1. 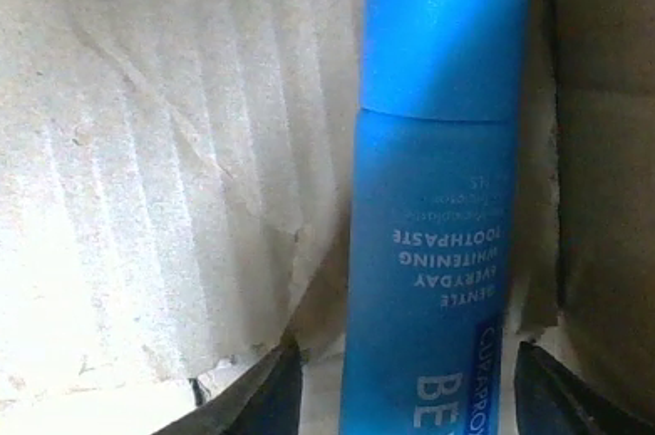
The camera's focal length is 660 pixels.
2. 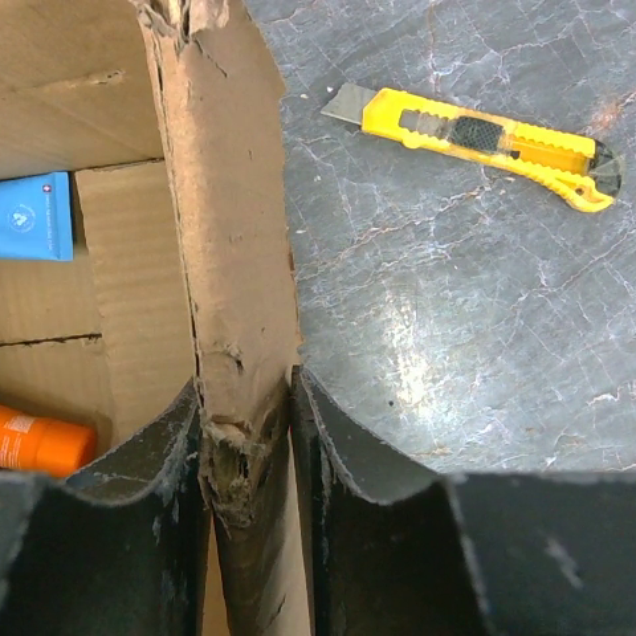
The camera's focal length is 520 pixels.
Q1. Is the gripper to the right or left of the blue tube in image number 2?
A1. right

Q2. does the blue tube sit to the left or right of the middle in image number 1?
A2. right

